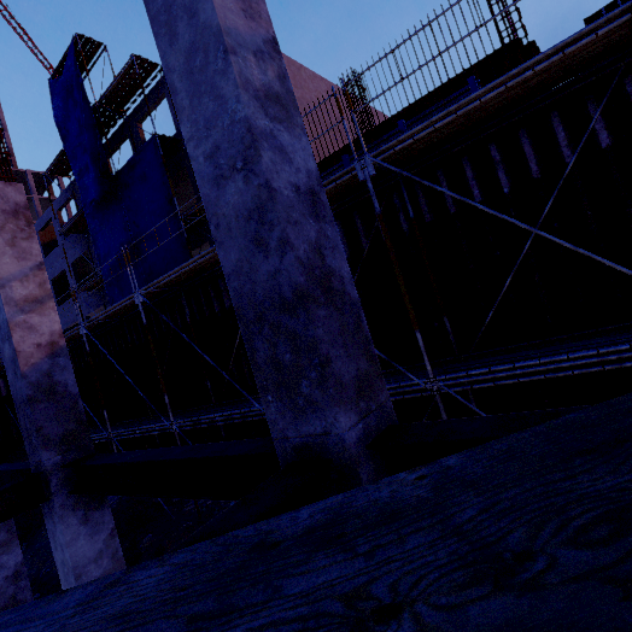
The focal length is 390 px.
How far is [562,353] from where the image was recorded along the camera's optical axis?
18.5 ft

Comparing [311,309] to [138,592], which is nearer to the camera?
[138,592]

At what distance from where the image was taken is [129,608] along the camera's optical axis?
1433 millimetres

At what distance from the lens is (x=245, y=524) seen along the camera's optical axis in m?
1.86

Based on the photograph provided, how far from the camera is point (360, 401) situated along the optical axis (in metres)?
2.45

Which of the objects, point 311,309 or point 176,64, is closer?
point 311,309

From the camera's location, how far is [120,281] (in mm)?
21231

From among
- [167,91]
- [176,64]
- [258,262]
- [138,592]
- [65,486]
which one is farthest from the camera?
[167,91]

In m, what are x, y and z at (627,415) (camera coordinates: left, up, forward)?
(-1.34, -0.42, 1.64)

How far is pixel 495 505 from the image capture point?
1.32 meters

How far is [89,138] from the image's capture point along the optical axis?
2000 centimetres

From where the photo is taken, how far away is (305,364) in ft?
7.71

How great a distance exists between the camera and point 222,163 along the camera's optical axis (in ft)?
8.19

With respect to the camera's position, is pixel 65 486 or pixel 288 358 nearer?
pixel 288 358

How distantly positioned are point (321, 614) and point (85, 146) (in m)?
25.3

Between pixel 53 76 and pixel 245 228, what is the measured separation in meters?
28.3

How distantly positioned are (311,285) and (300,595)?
1560 millimetres

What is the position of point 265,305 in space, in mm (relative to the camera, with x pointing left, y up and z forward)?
(316, 70, 2468)

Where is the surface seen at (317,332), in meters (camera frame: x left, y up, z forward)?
(-0.01, -0.09, 2.30)

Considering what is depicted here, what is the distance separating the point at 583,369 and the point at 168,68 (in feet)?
19.0

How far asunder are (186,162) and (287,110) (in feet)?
61.6

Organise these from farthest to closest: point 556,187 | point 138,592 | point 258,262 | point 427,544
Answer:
point 556,187 > point 258,262 > point 138,592 > point 427,544

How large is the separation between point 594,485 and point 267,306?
1820 mm
